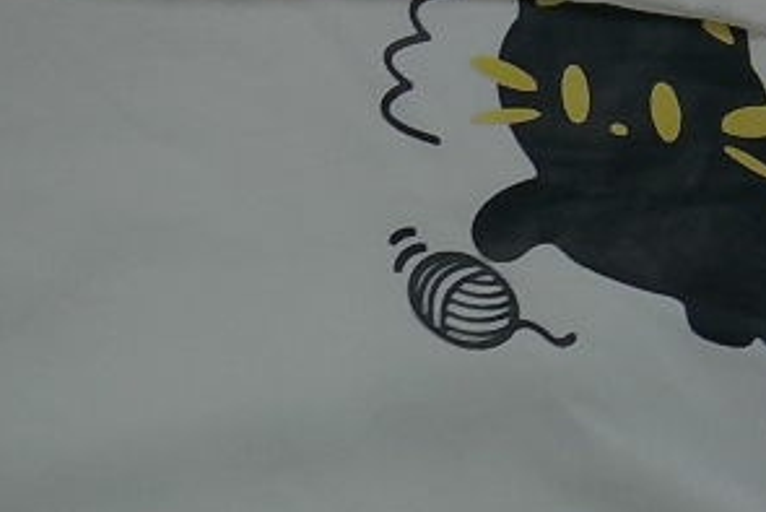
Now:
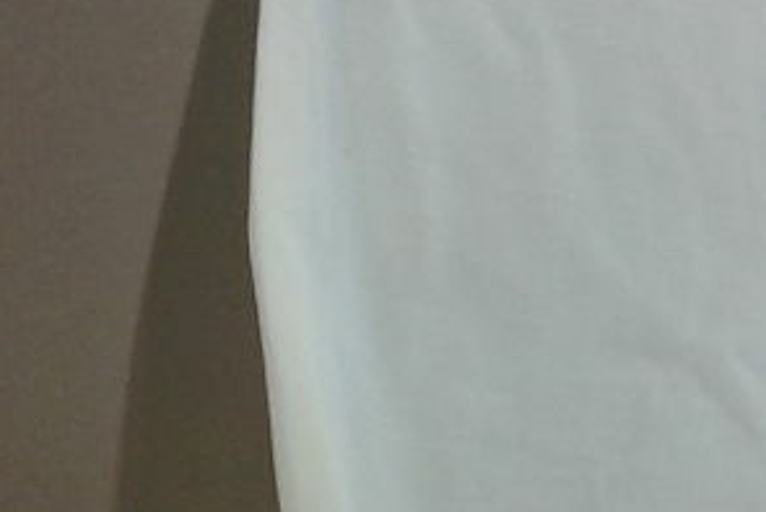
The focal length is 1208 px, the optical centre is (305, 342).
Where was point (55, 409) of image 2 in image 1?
out of view
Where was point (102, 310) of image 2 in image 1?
out of view
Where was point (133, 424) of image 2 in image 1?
out of view
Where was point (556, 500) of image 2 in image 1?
out of view
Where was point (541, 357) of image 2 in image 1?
out of view
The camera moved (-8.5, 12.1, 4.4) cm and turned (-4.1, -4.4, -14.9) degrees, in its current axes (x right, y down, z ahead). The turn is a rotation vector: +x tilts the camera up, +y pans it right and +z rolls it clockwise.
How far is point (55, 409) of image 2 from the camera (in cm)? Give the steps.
Same point in image 1: out of view, so can't triangulate
Depth by eye: about 18.6 cm
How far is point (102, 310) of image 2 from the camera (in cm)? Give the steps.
Same point in image 1: out of view, so can't triangulate
Depth by eye: about 19.1 cm
